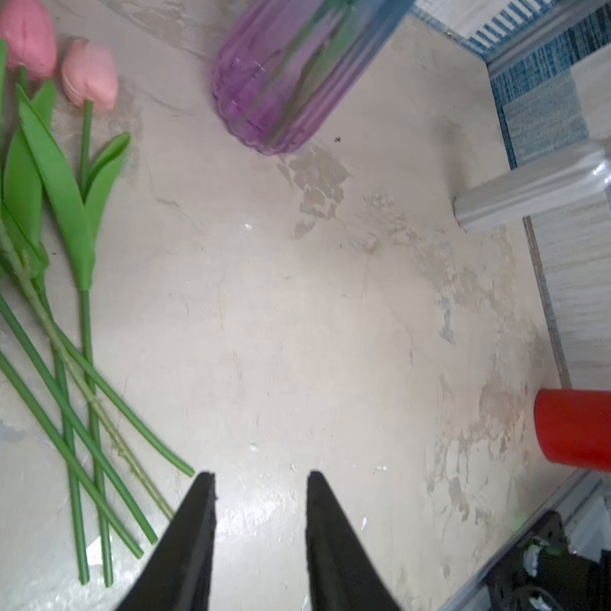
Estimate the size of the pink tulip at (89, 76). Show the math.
Actual size: about 3.8 cm
Edges: (89, 41), (89, 100)
Size in the image = 100 - 41 = 59 px
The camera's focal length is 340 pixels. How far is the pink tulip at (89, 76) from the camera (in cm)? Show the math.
Distance from the camera = focal length * actual size / size in the image = 340 * 3.8 / 59 = 21.9 cm
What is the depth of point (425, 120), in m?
0.504
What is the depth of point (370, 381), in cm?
35.0
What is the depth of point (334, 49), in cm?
23.6
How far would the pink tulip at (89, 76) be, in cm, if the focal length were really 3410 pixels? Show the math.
Distance from the camera = focal length * actual size / size in the image = 3410 * 3.8 / 59 = 219.6 cm
